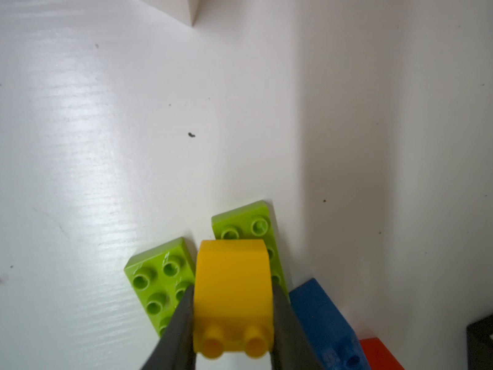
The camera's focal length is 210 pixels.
direction to move the yellow brick at [233, 294] to reach the lime base brick at [159, 271], left or right: left
In the frame, the yellow brick at [233, 294] relative to the blue brick at [327, 329] is on the left.
Considering only the image's vertical axis, the way the lime base brick at [159, 271] lies from the blue brick at [327, 329] is up.
